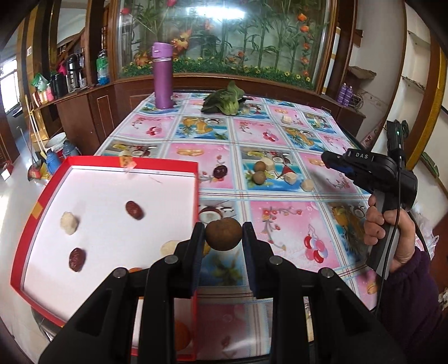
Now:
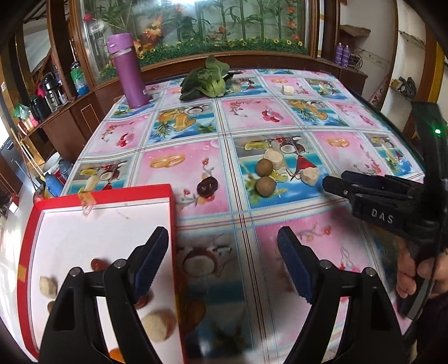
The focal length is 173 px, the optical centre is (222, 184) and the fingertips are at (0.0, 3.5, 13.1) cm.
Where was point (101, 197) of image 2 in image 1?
[141, 162]
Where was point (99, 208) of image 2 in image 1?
[133, 172]
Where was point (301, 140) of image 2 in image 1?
[288, 156]
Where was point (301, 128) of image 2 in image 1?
[291, 149]
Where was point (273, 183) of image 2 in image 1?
[264, 177]
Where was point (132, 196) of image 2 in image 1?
[167, 167]
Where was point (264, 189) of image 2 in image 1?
[258, 178]
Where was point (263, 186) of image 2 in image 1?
[258, 177]
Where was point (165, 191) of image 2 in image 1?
[193, 167]
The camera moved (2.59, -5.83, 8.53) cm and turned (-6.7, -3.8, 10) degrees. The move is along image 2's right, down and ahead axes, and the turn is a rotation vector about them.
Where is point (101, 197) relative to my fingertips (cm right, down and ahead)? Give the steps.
Match in image 1: (141, 162)
Lens distortion: too large to triangulate
Depth: about 17.3 cm
Right of the camera: about -14.7 cm
Down from the camera: about 1.6 cm
From the fingertips = (right, down, depth) - fingertips = (-14.7, 1.6, 17.3) - (0.0, 3.5, 13.1) = (-14.7, -1.9, 4.2) cm
Between the fingers? no
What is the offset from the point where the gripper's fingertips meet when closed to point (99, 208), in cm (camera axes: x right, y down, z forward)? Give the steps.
Match in image 1: (133, 172)
Lens distortion: too large to triangulate
Depth: about 18.4 cm
Right of the camera: about -16.2 cm
Down from the camera: about 3.2 cm
From the fingertips = (right, down, depth) - fingertips = (-16.2, 3.2, 18.4) - (0.0, 3.5, 13.1) = (-16.2, -0.3, 5.3) cm
Between the fingers? no
